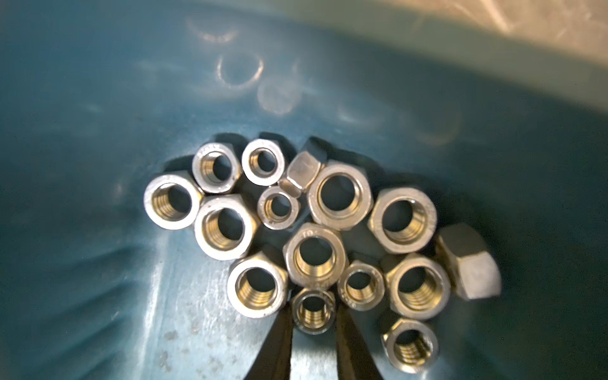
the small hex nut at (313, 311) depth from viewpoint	9.7 cm
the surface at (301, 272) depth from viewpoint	9.0 cm
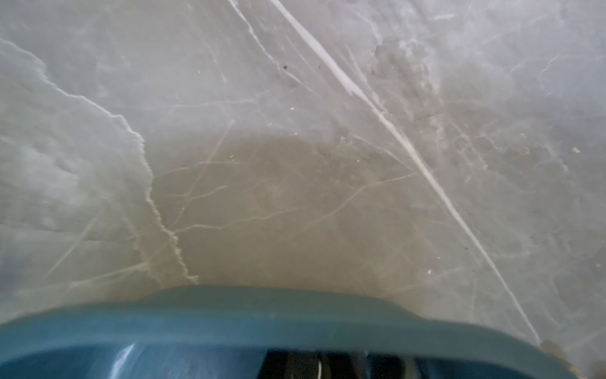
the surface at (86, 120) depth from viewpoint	10.9 cm
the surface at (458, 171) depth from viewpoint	13.0 cm
